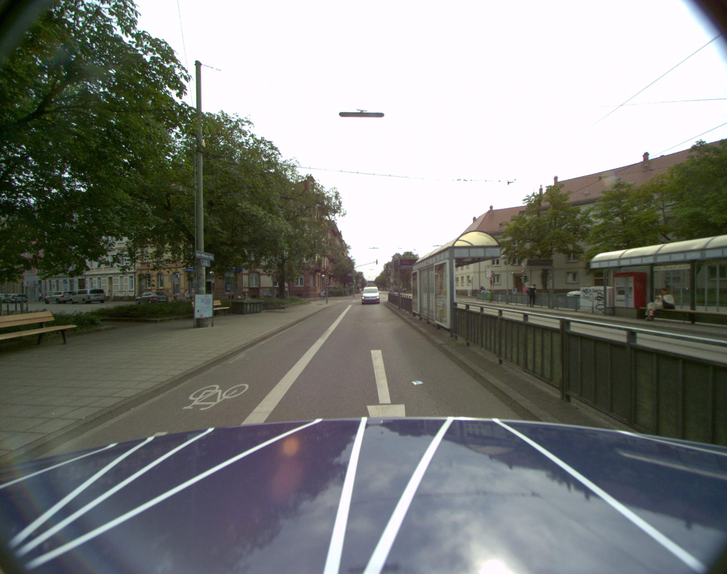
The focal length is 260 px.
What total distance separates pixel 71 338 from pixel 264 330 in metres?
5.33

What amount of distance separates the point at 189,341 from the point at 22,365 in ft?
10.1

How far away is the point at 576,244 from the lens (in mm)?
30676

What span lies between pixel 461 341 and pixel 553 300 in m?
14.0

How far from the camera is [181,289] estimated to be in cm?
3300

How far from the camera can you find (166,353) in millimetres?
6496

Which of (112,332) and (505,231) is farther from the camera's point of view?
(505,231)

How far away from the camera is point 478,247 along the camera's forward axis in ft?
25.2

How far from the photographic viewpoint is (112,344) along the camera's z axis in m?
7.30

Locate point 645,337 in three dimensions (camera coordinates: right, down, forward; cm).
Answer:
(878, 147, 799)

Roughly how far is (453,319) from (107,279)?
53.6 meters

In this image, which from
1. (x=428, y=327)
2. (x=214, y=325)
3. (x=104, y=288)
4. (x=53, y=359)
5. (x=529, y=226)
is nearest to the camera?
(x=53, y=359)

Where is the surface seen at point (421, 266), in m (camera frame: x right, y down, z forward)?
(2.22, -0.89, 9.95)

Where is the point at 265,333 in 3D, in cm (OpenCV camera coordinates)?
(-369, 162, 951)

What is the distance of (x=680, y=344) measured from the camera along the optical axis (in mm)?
6938

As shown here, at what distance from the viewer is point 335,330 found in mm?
10621

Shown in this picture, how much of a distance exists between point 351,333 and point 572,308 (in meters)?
13.5

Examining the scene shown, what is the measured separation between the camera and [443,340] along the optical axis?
23.3ft

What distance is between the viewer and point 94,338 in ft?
26.5

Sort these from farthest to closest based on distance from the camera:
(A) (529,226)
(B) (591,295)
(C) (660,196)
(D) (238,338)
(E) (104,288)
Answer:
1. (E) (104,288)
2. (A) (529,226)
3. (C) (660,196)
4. (B) (591,295)
5. (D) (238,338)

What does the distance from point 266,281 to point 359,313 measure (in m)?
24.0

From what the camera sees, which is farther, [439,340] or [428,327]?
[428,327]

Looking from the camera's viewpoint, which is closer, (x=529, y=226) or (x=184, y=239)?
(x=184, y=239)
